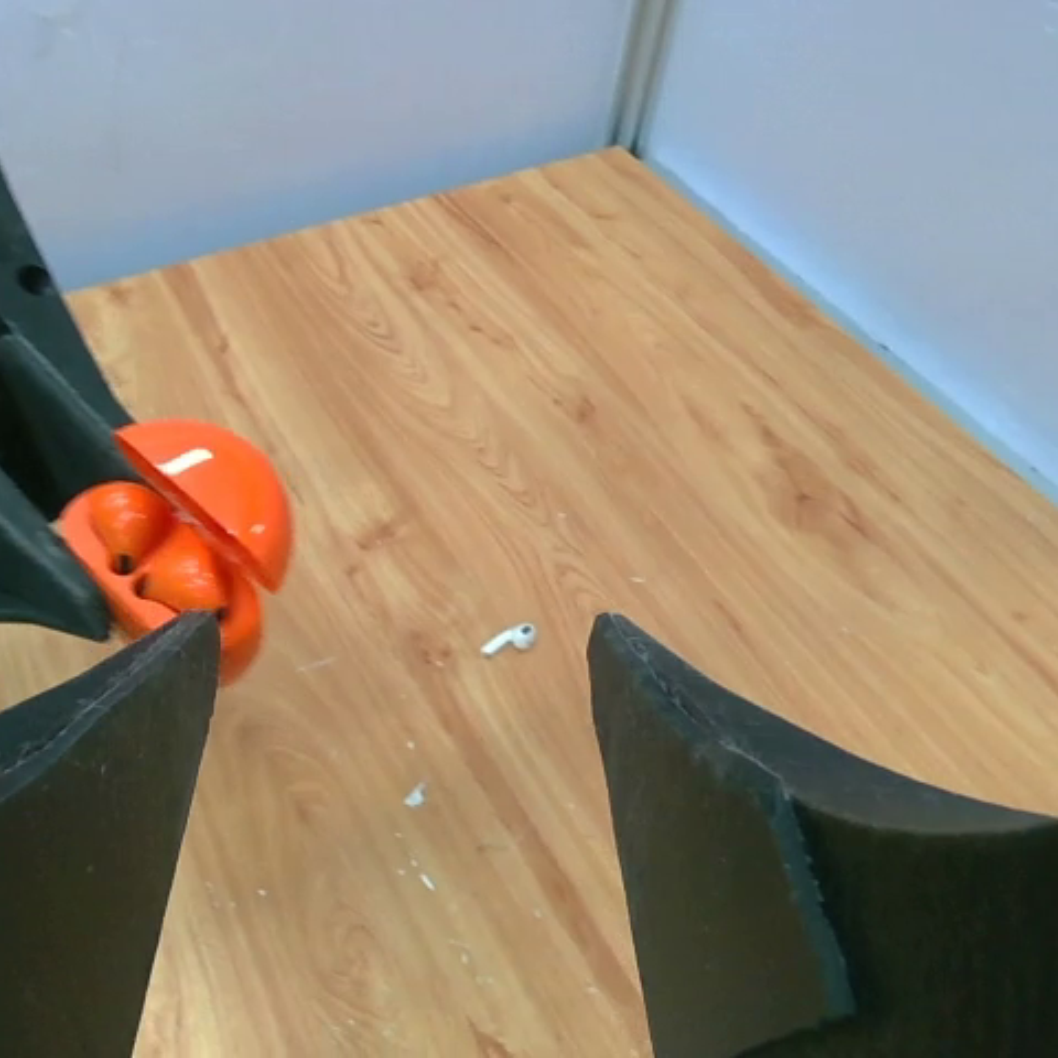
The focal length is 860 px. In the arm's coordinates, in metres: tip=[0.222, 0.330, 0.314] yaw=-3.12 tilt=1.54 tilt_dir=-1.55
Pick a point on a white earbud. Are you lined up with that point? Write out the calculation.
White earbud: at (521, 638)
Where the gripper would land, going straight down: (380, 986)
Offset right in the picture ≈ 0.073 m
Offset up in the picture ≈ 0.178 m
Picture right, in the arm's axes = (cos(yaw), sin(yaw)) = (cos(-3.12), sin(-3.12)) = (-1.000, -0.022)
Picture up, in the arm's axes = (-sin(yaw), cos(yaw)) = (0.022, -1.000)
Move = offset right * picture right + offset up * picture up = 0.073 * (-1.000, -0.022) + 0.178 * (0.022, -1.000) = (-0.069, -0.180) m
Goal = tip + move = (0.222, 0.330) + (-0.069, -0.180) = (0.153, 0.150) m
Distance to move = sqrt((-0.069)^2 + (-0.180)^2) = 0.193 m
Lined up (within 0.02 m)? 0.193 >= 0.02, so no
